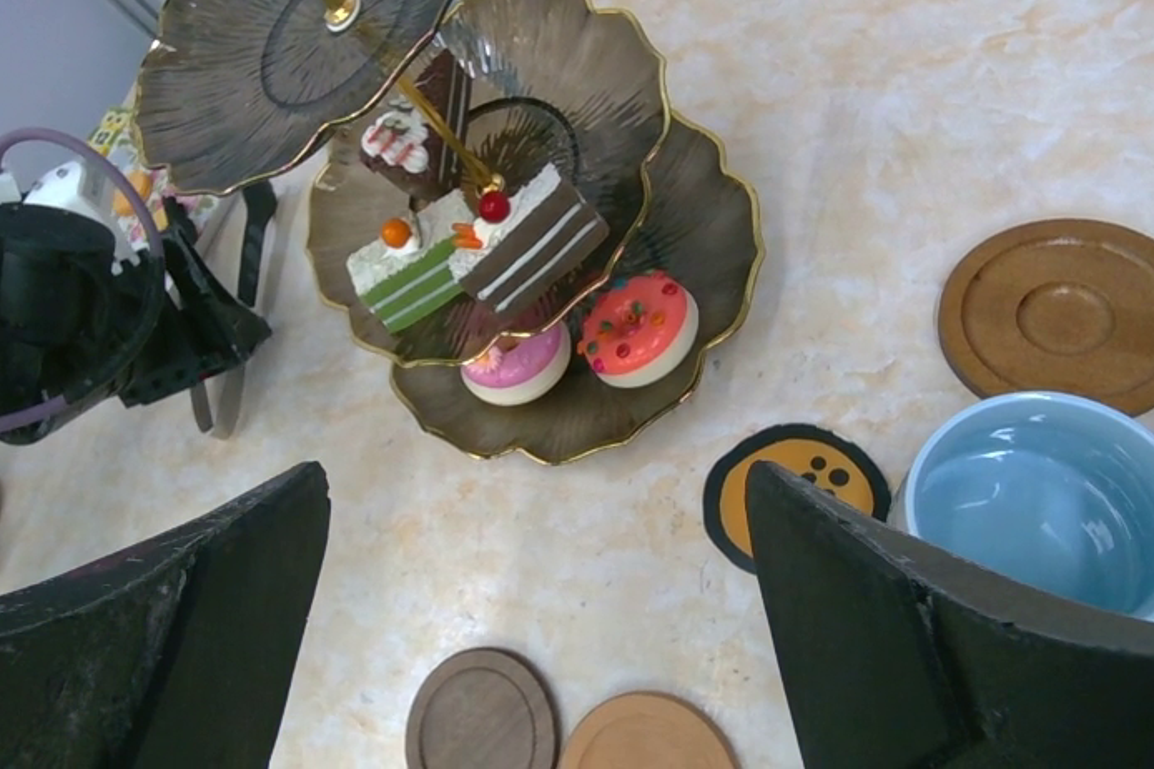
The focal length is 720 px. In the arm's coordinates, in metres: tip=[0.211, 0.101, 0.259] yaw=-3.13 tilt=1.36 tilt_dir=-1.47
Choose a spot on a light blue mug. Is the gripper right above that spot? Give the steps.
Light blue mug: pixel (1046, 490)
Spot straight below the gripper: (735, 630)
Offset right in the image ≈ 0.147 m
Offset up in the image ≈ 0.051 m
Image right, in the arm's axes = (cos(yaw), sin(yaw)) = (cos(-3.13), sin(-3.13)) = (-1.000, -0.012)
Image up, in the arm's axes = (-sin(yaw), cos(yaw)) = (0.012, -1.000)
Move = offset right × image right + offset up × image up = 0.147 × (-1.000, -0.012) + 0.051 × (0.012, -1.000) = (-0.146, -0.053) m
Target = tip + move = (0.211, 0.101) + (-0.146, -0.053) = (0.065, 0.048) m
Distance to move = √((-0.146)² + (-0.053)²) = 0.155 m
Lined up (within 0.02 m)? 0.155 ≥ 0.02, so no
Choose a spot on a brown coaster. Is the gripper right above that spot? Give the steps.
Brown coaster: pixel (1071, 310)
Spot straight below the gripper: (735, 630)
Offset right in the image ≈ 0.181 m
Offset up in the image ≈ 0.139 m
Image right, in the arm's axes = (cos(yaw), sin(yaw)) = (cos(-3.13), sin(-3.13)) = (-1.000, -0.012)
Image up, in the arm's axes = (-sin(yaw), cos(yaw)) = (0.012, -1.000)
Move = offset right × image right + offset up × image up = 0.181 × (-1.000, -0.012) + 0.139 × (0.012, -1.000) = (-0.179, -0.141) m
Target = tip + move = (0.211, 0.101) + (-0.179, -0.141) = (0.032, -0.040) m
Distance to move = √((-0.179)² + (-0.141)²) = 0.228 m
Lined up (within 0.02 m)? 0.228 ≥ 0.02, so no
